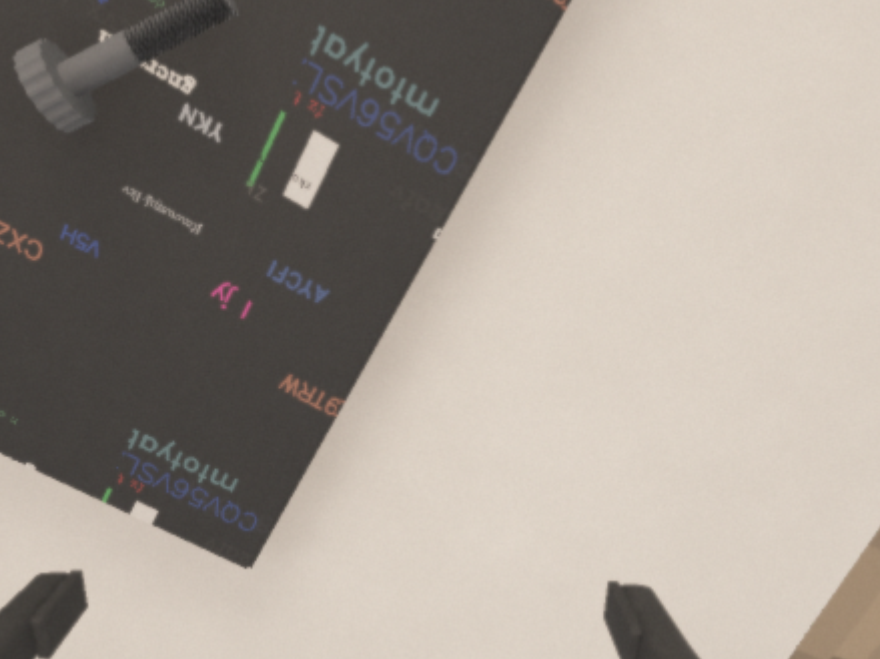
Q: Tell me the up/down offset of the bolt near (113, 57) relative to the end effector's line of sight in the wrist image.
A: Up 8.3 centimeters.
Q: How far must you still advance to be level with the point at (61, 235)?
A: Approximately 4.8 centimeters.
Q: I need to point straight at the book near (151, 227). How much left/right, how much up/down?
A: Left 4.1 centimeters, then up 5.4 centimeters.
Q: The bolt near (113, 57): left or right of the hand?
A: Left.
